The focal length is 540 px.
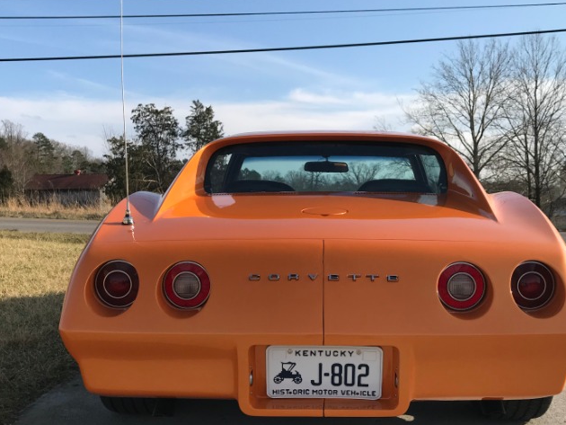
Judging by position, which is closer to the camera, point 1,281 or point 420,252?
point 420,252

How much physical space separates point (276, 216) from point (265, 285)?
0.41 metres

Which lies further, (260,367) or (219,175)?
(219,175)

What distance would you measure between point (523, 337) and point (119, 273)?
144 centimetres

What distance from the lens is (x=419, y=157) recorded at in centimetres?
307

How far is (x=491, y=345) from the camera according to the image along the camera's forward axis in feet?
5.83

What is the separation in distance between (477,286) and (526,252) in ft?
0.70

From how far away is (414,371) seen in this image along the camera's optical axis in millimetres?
1813

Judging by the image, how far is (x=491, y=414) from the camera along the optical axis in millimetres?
2565

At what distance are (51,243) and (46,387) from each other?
314 inches

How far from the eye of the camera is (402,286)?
5.98 ft

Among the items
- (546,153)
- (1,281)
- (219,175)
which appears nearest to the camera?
(219,175)

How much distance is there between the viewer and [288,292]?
1853 millimetres

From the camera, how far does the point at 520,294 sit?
6.09ft

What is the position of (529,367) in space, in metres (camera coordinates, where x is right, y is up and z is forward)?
(0.87, -0.54, 1.81)

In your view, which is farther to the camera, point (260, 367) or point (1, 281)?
point (1, 281)

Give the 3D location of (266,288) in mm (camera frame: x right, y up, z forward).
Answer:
(-56, -266, 1866)

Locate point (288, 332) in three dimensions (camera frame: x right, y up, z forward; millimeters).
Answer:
(20, -406, 1808)

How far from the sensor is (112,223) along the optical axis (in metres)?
2.23

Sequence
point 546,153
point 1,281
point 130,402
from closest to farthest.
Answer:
point 130,402 < point 1,281 < point 546,153

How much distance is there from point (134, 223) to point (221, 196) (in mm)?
610

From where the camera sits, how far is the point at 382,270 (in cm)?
183

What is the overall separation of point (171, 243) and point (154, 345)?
36 centimetres
